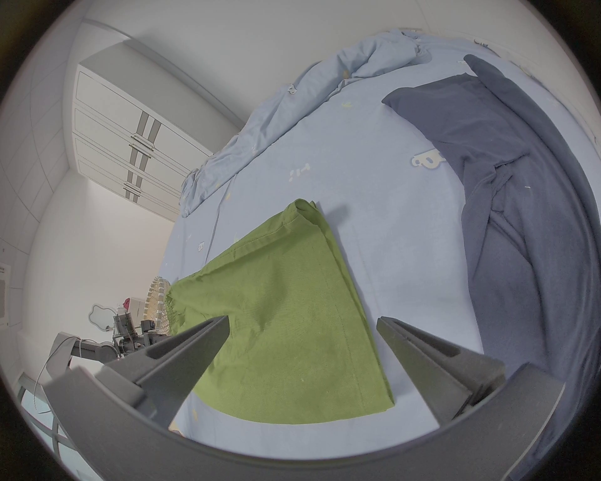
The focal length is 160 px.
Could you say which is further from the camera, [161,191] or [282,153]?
[161,191]

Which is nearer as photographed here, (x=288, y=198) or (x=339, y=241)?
(x=339, y=241)

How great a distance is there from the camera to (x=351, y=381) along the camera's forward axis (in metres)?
0.114

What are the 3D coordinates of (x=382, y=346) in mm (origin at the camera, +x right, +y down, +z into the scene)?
(78, 99, 124)

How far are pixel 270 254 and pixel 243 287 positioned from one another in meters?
0.068

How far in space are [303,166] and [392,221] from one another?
213 mm

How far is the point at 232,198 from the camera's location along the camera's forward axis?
47.6 cm

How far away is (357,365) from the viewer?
12.1cm

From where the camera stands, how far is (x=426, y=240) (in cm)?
13.6

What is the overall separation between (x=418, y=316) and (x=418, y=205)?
0.373 feet

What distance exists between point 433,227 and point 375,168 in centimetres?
11.8

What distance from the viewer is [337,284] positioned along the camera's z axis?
17.3cm

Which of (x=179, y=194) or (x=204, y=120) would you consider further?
(x=179, y=194)

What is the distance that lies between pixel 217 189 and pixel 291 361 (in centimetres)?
68.6

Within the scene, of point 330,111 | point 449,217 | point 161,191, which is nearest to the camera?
point 449,217

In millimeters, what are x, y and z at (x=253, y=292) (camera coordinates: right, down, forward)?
(-69, 77, 229)

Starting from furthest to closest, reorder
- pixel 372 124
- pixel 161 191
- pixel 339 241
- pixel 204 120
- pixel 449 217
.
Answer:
pixel 161 191 > pixel 204 120 > pixel 372 124 > pixel 339 241 > pixel 449 217

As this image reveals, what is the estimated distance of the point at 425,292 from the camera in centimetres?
12.1

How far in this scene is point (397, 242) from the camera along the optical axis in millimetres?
154

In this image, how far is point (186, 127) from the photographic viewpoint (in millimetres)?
885

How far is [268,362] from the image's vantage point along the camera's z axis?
0.167 m

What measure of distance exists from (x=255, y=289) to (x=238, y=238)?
6.23 inches

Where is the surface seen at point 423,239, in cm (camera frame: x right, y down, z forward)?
(12.4, -0.1, 13.8)
